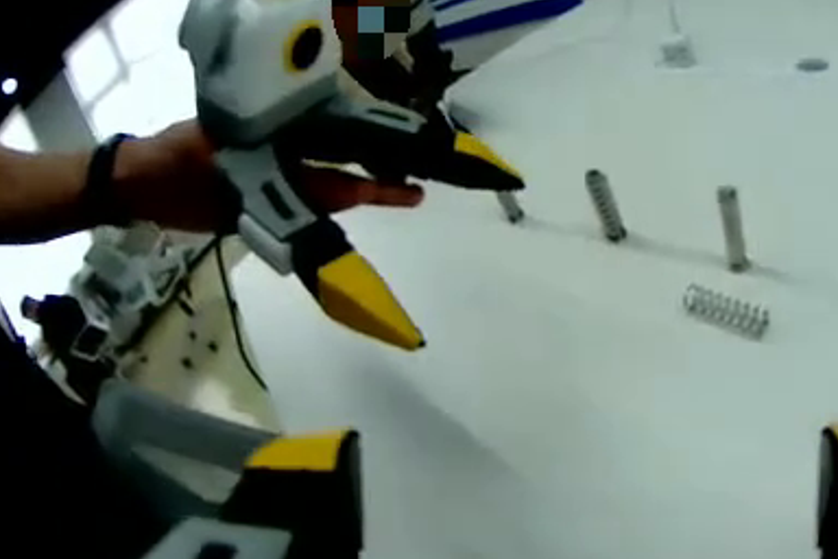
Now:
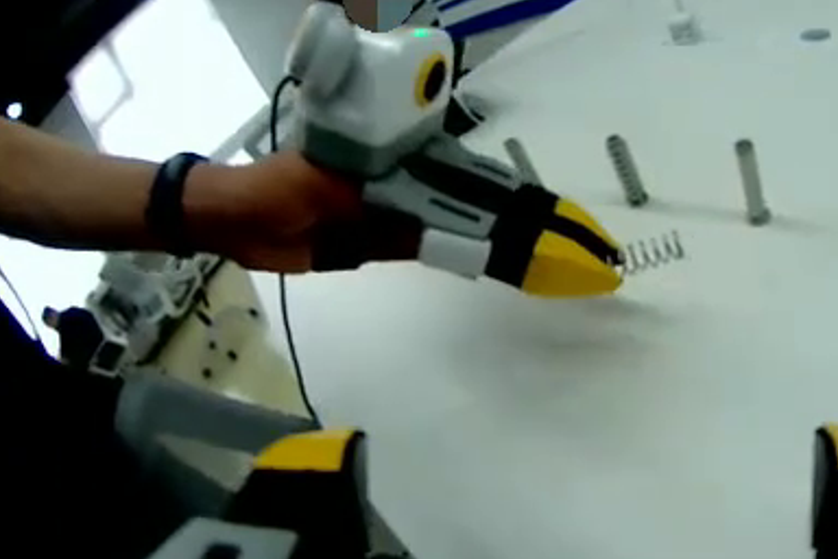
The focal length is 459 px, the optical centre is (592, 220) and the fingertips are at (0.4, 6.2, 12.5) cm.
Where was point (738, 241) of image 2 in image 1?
[717, 283]
